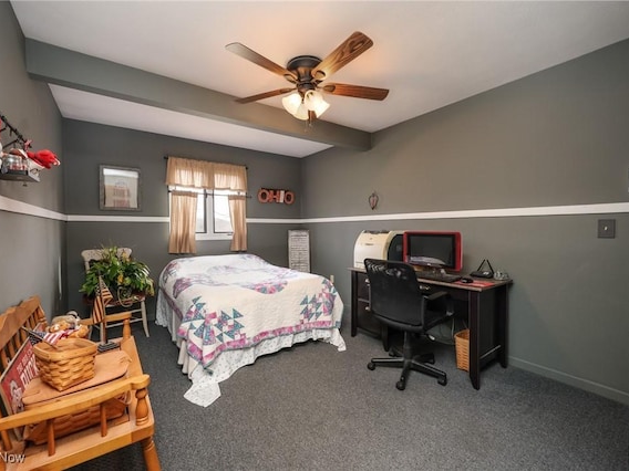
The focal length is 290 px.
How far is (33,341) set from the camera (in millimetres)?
1437

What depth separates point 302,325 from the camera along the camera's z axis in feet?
9.92

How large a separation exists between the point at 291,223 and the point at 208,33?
3503mm

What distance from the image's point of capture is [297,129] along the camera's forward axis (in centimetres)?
334

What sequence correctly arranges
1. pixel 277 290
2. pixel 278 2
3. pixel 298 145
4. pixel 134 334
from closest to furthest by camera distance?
pixel 278 2 → pixel 277 290 → pixel 134 334 → pixel 298 145

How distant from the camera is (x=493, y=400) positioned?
2123mm

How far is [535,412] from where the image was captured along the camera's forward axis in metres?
1.98

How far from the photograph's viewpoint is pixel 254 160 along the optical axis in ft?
15.8

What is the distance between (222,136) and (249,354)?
2938mm

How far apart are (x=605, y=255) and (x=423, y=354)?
63.9 inches

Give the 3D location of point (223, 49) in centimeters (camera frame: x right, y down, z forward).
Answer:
(-66, -136, 215)

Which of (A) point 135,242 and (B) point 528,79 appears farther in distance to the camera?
(A) point 135,242

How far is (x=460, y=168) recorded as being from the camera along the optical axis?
3.01 metres

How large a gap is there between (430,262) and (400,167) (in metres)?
1.32

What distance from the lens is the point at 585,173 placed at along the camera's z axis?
2.24 metres

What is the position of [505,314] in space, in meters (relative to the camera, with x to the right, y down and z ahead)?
(1.75, 0.72, 2.67)

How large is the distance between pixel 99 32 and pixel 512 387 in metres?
3.94

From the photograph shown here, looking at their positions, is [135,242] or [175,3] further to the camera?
[135,242]

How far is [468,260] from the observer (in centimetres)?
297

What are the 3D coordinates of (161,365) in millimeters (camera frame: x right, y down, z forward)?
(-1379, 1172, 2671)

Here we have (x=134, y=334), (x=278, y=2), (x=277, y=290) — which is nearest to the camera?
(x=278, y=2)

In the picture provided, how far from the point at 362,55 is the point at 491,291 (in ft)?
7.22

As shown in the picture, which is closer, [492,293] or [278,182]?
[492,293]
